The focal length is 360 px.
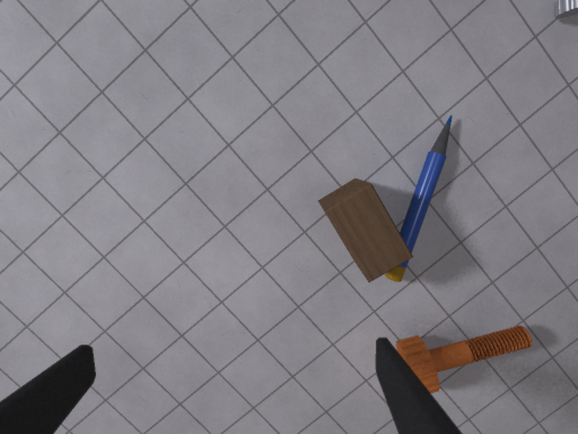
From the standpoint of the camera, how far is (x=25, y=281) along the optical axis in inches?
10.36

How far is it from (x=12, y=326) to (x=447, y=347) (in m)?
0.32

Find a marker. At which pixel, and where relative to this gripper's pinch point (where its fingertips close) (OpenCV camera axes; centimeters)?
(422, 197), offset (11.1, -6.6, 11.2)

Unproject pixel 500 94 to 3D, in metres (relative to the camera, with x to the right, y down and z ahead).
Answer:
(0.144, -0.084, 0.247)

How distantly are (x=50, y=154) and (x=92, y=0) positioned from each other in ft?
0.34

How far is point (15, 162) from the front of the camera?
0.25m

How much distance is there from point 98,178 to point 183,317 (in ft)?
0.38

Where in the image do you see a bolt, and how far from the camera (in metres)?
(458, 353), 0.252 metres

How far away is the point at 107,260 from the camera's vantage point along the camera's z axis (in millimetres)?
262

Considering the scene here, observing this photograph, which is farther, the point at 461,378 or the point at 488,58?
the point at 461,378

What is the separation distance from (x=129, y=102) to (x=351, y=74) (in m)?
0.15

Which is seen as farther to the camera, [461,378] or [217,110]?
[461,378]

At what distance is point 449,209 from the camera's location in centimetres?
26.0

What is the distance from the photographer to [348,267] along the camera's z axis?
0.27 metres

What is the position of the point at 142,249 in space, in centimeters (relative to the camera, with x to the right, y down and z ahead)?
(-10.5, 2.3, 26.1)

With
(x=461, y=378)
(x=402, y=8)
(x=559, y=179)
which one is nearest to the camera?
(x=402, y=8)

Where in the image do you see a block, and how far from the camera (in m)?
[366, 228], 0.211 m

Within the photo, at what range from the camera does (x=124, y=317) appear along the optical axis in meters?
0.27

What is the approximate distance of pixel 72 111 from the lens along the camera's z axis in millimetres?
244

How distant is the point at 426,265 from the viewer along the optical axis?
0.875 ft
